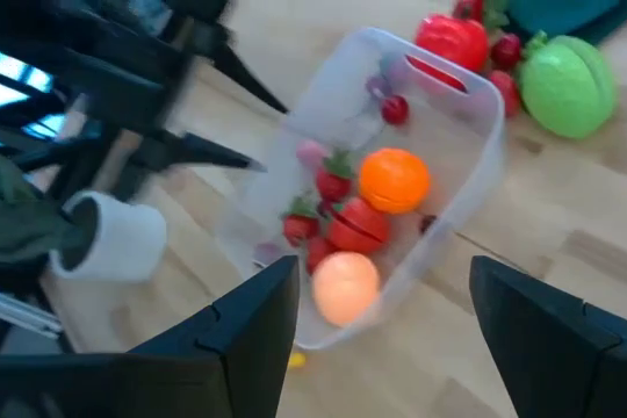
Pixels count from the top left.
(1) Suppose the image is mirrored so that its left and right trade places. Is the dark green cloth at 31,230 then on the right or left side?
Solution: right
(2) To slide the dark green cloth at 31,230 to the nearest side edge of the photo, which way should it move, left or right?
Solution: left
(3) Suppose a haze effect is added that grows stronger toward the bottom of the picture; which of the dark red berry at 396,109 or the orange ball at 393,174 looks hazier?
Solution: the orange ball
